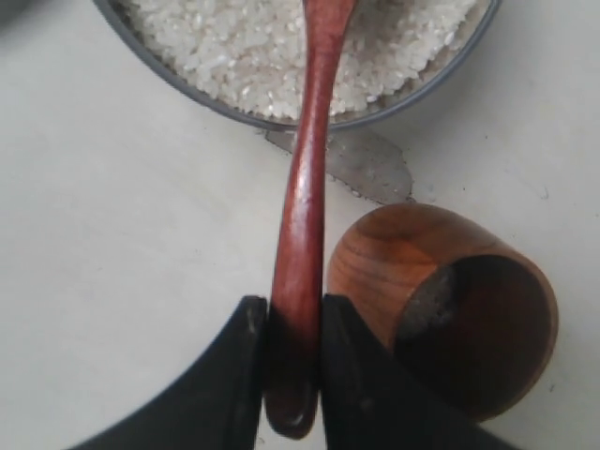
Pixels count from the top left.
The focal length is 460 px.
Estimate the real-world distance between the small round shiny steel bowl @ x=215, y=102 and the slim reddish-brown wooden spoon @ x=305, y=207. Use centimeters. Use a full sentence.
The vector from the small round shiny steel bowl @ x=215, y=102 to the slim reddish-brown wooden spoon @ x=305, y=207 has a length of 5.0 centimeters.
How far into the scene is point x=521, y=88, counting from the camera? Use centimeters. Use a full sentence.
The camera sees point x=521, y=88 at a depth of 23.3 centimeters.
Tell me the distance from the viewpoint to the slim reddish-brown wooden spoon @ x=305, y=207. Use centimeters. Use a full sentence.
From the lens, the slim reddish-brown wooden spoon @ x=305, y=207 is about 11.0 centimeters away.
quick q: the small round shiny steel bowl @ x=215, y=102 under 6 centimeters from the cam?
No.
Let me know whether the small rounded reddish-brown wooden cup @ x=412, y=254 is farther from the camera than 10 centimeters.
Yes.
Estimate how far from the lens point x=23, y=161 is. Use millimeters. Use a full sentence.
Point x=23, y=161 has a depth from the camera of 186 millimeters.
